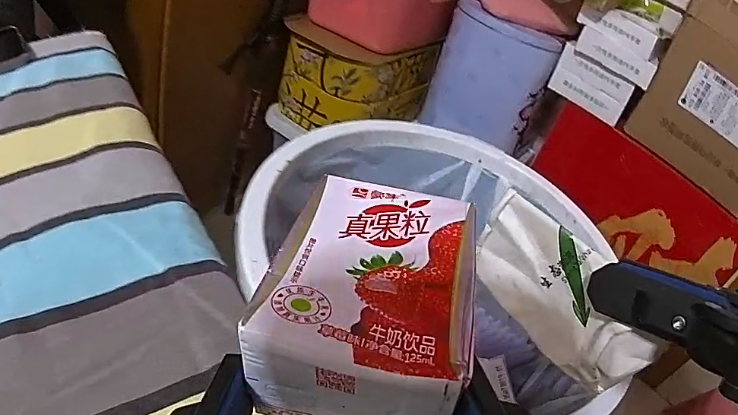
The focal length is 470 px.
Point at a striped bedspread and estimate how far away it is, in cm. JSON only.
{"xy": [1, 180], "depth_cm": 20.5}
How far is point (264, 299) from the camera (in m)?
0.107
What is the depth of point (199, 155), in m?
0.799
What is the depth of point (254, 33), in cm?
70.7
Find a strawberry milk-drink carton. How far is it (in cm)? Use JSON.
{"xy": [361, 302], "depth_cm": 11.0}
